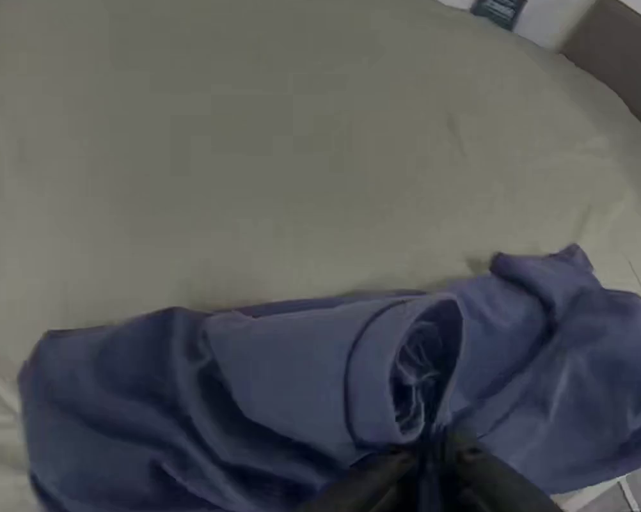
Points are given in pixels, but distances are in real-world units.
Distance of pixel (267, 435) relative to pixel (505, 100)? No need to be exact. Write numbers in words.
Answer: Five hundred seventy-six millimetres.
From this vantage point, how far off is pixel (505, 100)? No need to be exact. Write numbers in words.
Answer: Four hundred ninety-nine millimetres.
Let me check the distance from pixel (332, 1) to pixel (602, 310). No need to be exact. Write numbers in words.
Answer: Six hundred eighty-three millimetres.
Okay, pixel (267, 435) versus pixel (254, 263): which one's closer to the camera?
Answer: Pixel (267, 435).
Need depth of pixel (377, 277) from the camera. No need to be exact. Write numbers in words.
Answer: Two hundred fifty-one millimetres.
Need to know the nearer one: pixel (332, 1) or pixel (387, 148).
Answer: Pixel (387, 148).
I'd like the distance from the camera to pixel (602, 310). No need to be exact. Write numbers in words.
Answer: One hundred seventy-six millimetres.
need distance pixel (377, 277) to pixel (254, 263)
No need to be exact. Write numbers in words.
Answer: Eighty-four millimetres.
